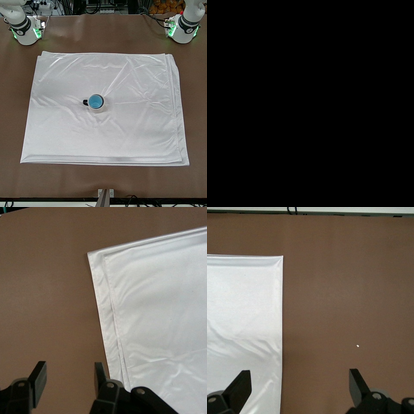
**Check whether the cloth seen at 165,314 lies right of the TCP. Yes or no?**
yes

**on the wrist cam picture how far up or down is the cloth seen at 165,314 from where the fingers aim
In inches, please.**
up by 1.0

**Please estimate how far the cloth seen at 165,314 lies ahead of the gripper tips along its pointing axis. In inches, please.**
13.4

